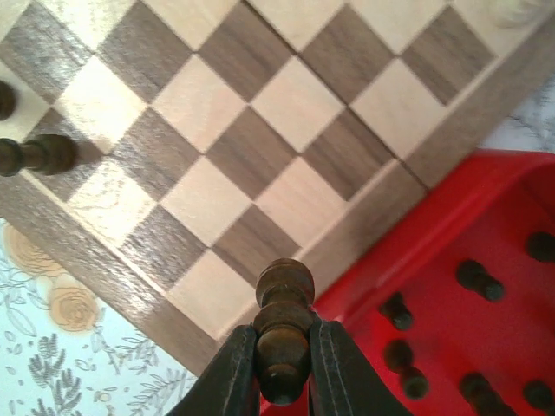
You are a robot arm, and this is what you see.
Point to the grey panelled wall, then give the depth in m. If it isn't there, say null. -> null
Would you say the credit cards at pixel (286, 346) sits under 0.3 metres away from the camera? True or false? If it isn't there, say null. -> null
